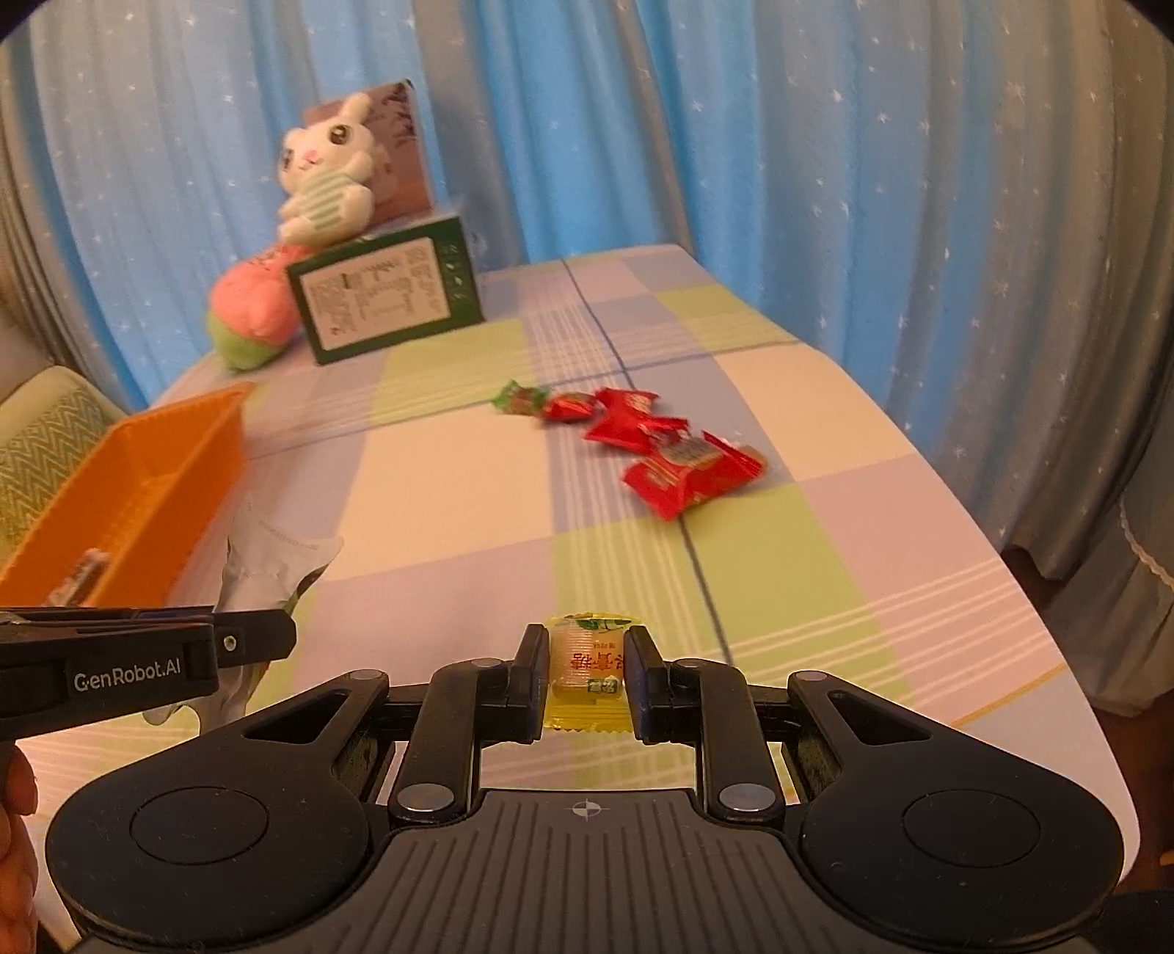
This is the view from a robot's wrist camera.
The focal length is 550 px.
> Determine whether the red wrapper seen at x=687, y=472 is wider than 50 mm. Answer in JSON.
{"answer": false}
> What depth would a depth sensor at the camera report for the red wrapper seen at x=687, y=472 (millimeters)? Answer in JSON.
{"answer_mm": 297}
